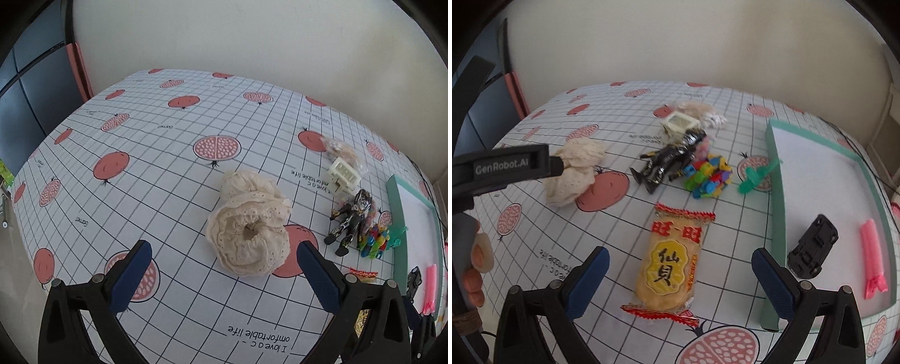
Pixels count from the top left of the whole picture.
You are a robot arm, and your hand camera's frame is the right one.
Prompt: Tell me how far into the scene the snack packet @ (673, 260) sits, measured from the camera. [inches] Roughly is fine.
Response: ~5 inches.

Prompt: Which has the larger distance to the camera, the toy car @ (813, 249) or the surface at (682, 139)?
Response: The surface at (682, 139).

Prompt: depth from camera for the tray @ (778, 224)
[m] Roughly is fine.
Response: ~0.14 meters.

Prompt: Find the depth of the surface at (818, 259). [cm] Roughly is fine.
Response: ~11 centimeters.

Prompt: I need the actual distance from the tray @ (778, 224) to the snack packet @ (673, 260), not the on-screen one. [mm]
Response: ~101 millimeters.

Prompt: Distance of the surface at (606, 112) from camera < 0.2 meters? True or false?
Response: False.

